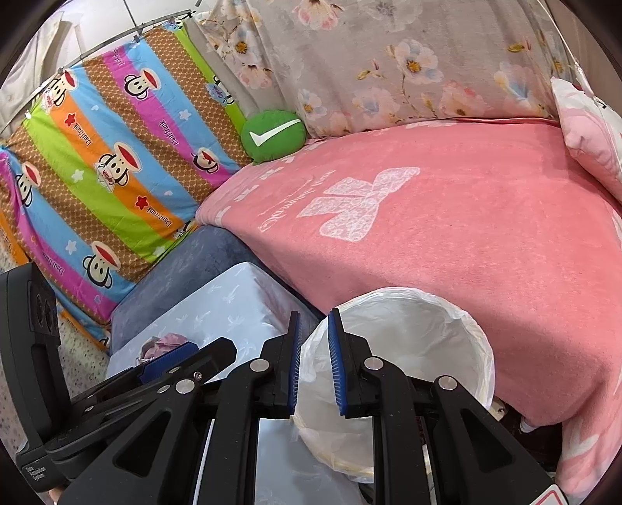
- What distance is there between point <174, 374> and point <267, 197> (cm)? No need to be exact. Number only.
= 73
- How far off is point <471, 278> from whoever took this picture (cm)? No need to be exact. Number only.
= 25
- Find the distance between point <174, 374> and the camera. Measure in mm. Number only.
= 99
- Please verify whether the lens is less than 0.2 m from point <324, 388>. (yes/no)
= no
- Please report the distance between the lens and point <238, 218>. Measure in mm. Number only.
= 754
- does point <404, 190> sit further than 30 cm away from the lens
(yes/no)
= yes
